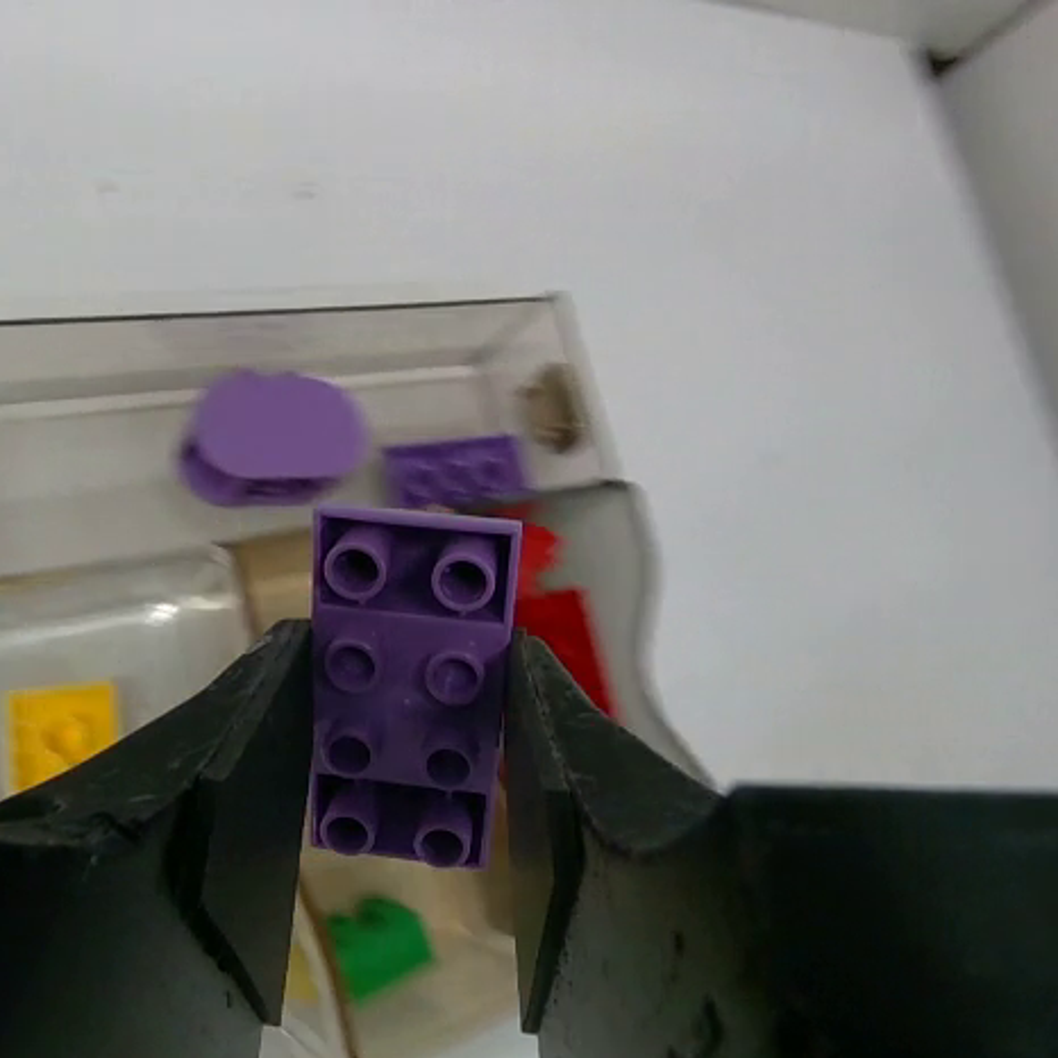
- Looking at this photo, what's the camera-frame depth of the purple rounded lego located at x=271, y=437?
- 31.1 cm
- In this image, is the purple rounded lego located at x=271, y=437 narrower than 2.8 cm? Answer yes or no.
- No
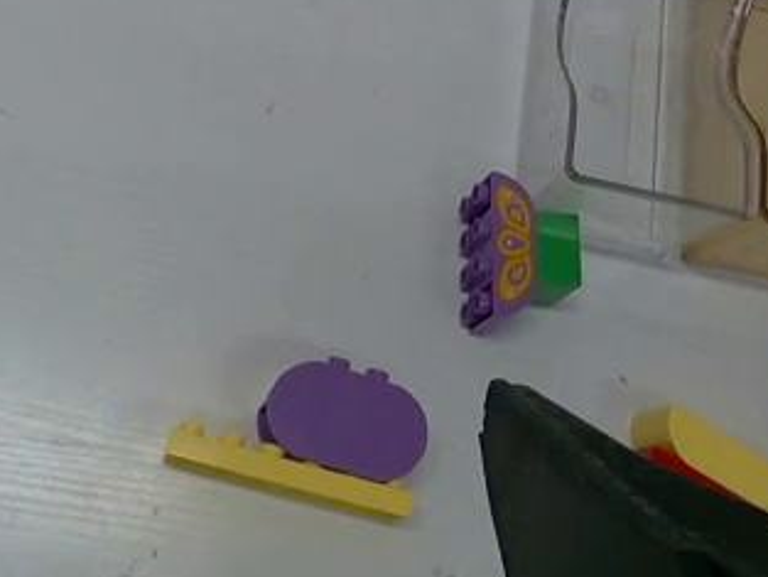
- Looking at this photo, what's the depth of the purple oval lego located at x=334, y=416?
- 36.6 cm
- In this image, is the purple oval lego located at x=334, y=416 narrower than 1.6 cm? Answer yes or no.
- No
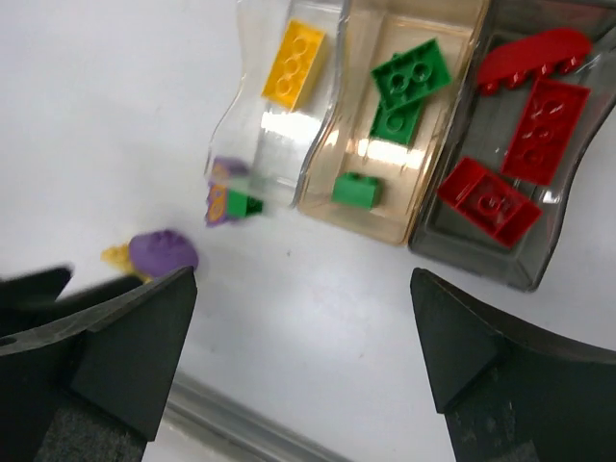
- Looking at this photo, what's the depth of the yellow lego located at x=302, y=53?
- 28.8 cm
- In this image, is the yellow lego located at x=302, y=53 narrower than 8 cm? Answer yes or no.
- Yes
